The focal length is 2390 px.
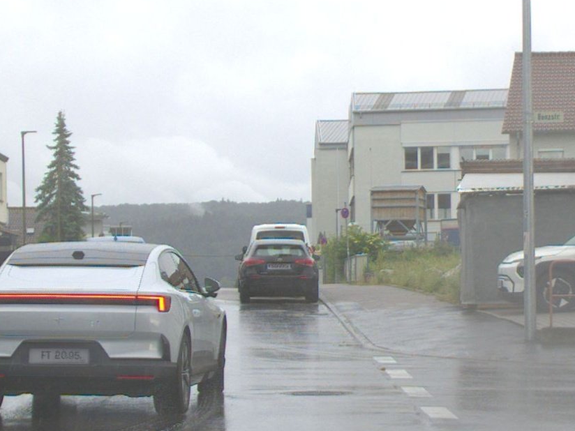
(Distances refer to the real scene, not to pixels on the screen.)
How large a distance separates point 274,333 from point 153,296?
109ft

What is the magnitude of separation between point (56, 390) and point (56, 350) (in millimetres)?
342

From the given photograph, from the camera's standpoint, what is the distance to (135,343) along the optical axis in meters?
20.3

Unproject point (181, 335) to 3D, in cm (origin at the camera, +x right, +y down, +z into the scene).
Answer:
(-91, 103, 2058)

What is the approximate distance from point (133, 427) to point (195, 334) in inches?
41.9

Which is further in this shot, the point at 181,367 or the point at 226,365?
the point at 226,365

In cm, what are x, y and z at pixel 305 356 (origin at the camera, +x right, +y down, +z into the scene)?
(41, 316, 5374)

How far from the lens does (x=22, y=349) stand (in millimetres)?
20400

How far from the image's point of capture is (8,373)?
806 inches

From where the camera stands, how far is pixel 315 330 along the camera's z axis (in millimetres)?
53717

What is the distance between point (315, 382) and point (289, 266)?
269cm

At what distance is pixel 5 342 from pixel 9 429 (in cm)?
97

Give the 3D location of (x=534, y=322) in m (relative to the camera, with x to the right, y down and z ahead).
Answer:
(3.73, 1.61, 36.15)

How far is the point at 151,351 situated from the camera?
66.8ft

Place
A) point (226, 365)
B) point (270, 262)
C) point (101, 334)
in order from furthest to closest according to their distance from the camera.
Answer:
1. point (270, 262)
2. point (226, 365)
3. point (101, 334)

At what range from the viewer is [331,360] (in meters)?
53.7

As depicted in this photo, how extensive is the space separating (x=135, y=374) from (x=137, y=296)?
66cm

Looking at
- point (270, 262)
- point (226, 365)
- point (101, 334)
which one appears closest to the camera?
point (101, 334)

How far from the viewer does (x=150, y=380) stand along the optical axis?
2035cm

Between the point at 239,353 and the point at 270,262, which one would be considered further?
the point at 270,262

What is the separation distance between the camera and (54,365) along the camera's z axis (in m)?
20.2

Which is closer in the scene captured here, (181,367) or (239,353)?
(181,367)

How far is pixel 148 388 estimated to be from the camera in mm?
20335
